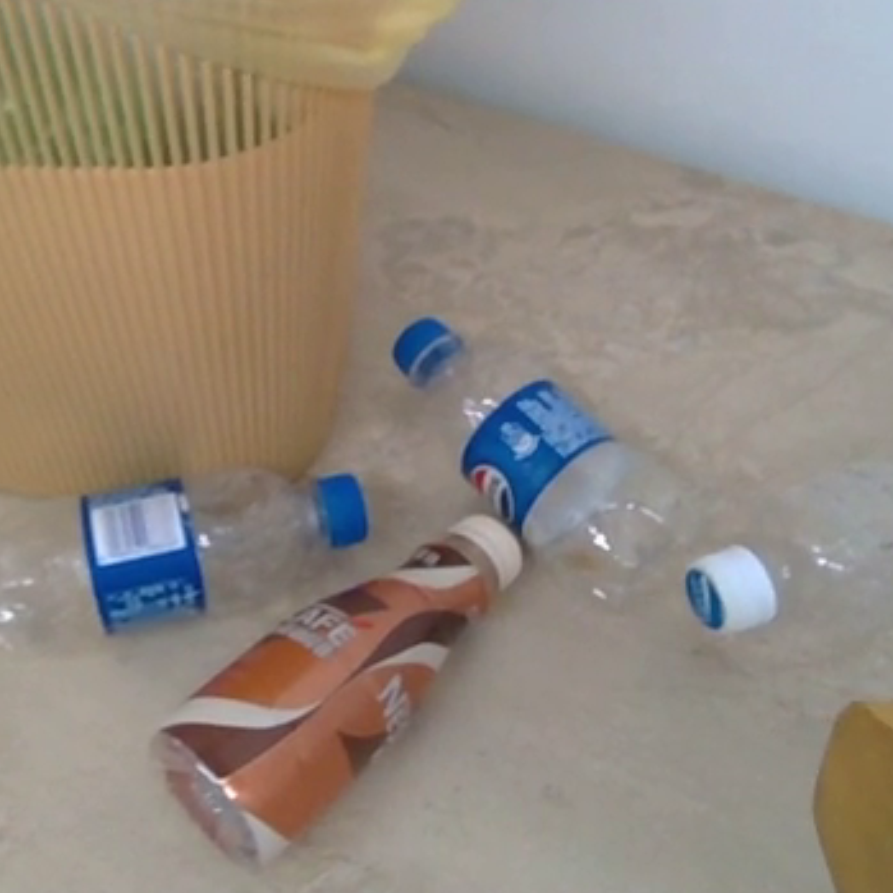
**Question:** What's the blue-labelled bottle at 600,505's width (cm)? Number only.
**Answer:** 5.6

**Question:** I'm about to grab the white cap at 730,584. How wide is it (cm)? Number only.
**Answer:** 3.0

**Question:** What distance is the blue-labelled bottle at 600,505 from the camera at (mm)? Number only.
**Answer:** 391

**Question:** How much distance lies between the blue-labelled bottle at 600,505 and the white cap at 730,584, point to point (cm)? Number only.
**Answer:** 5.5

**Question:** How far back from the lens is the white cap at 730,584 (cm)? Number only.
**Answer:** 37.8

